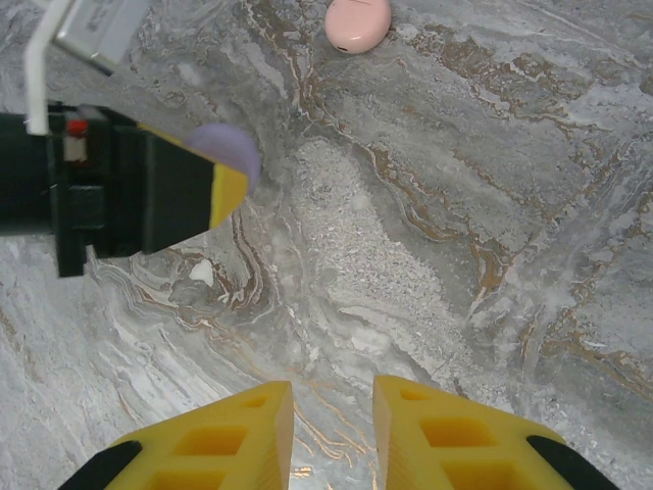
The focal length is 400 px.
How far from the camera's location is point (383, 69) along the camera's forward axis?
0.29m

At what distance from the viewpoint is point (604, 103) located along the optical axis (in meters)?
0.24

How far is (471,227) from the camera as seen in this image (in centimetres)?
24.8

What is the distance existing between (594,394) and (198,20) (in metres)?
0.41

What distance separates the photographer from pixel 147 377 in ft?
0.95

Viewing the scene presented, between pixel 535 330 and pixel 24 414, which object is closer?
pixel 535 330

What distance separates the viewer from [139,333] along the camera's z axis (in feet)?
0.98

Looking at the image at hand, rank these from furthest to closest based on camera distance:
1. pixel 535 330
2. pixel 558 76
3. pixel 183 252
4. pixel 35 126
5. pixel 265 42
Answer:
pixel 265 42 > pixel 183 252 > pixel 558 76 > pixel 535 330 > pixel 35 126

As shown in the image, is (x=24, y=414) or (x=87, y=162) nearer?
(x=87, y=162)

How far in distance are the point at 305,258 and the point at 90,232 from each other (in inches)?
5.41

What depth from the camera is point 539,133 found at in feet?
0.82

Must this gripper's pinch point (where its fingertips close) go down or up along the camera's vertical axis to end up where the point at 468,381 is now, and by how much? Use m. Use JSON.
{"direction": "down", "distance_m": 0.043}

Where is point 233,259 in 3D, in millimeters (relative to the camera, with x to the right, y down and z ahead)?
(-70, 11, 291)

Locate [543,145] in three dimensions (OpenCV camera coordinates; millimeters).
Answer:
(134, -62, 246)

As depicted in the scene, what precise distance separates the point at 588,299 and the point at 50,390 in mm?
385

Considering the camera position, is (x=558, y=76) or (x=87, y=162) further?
(x=558, y=76)

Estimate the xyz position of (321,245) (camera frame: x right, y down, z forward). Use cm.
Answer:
(-0.5, 0.1, 27.4)

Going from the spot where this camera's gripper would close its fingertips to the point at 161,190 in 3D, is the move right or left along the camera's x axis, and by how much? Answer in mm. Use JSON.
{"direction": "left", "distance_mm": 73}

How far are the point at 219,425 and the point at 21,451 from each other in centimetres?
34.5

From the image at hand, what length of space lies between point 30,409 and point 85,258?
0.757 ft

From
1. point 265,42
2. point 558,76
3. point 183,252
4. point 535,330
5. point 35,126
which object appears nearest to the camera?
point 35,126

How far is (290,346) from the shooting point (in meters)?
0.26

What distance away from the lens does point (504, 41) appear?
10.59 inches

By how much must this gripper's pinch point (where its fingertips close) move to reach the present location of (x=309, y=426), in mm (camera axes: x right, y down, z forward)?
(-13, 78, 154)

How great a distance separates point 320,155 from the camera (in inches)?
11.41

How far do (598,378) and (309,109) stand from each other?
9.91 inches

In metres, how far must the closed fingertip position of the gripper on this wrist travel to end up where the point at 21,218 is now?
0.15
